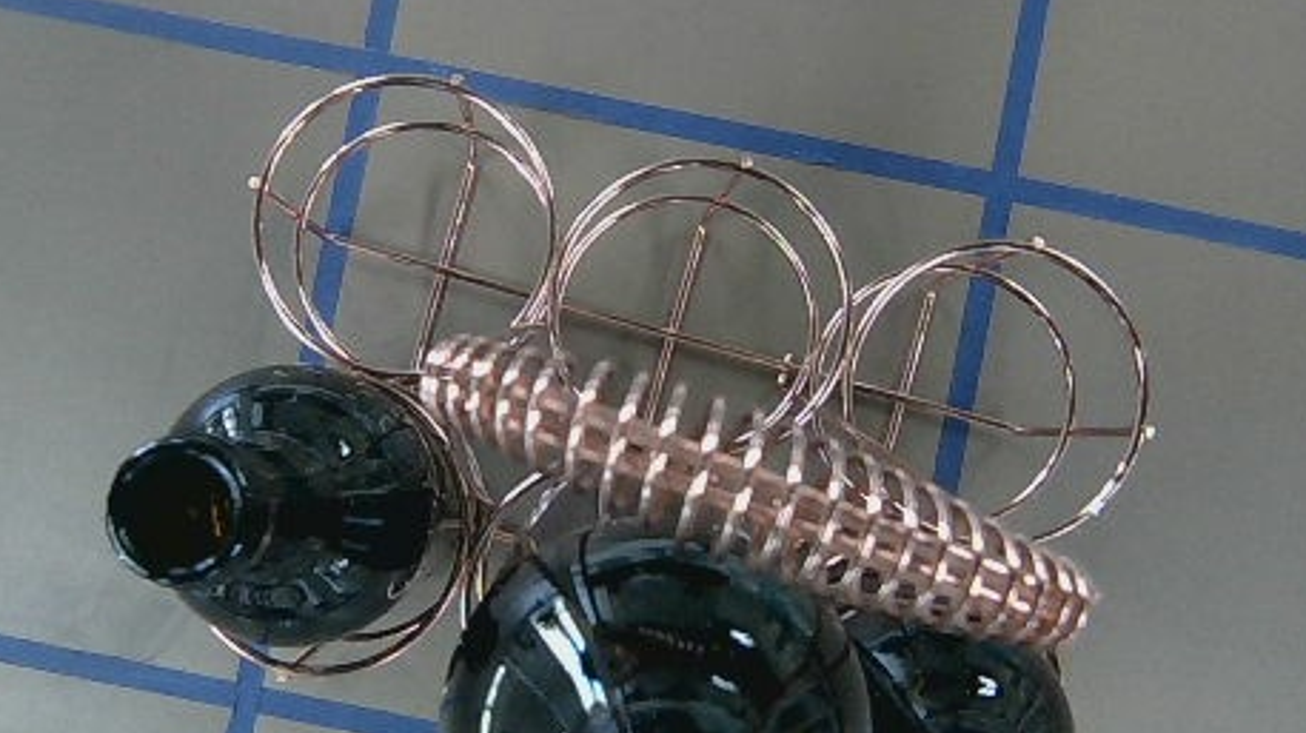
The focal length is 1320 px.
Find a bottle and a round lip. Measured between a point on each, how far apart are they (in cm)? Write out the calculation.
Bottle: pixel (289, 506), depth ≈ 26.9 cm
Round lip: pixel (181, 449), depth ≈ 23.3 cm
Offset in the image plane ≈ 1.7 cm
Depth offset = 26.9 - 23.3 = 3.6 cm
Total distance = √(offset in the image plane² + depth offset²) = √(1.7² + 3.6²) = 4.0 cm
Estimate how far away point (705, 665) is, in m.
0.201
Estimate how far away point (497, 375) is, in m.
0.172
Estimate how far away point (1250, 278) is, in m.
0.485
